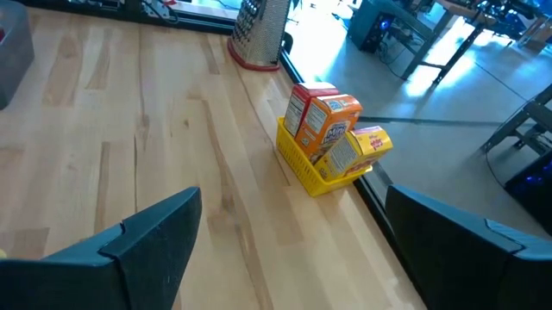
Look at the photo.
[request] How far off are the gripper fingertips from the yellow basket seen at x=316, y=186?
[reply] 0.335 metres
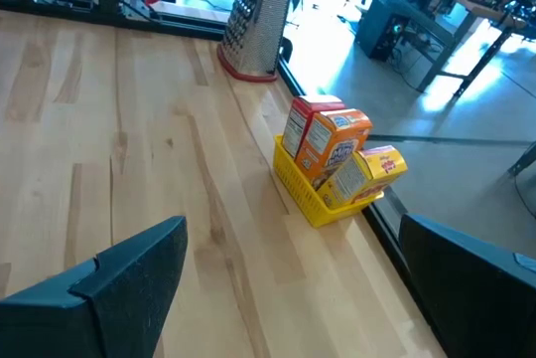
[request] How far off are the gripper fingertips from the yellow basket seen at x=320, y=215?
[reply] 0.335 metres
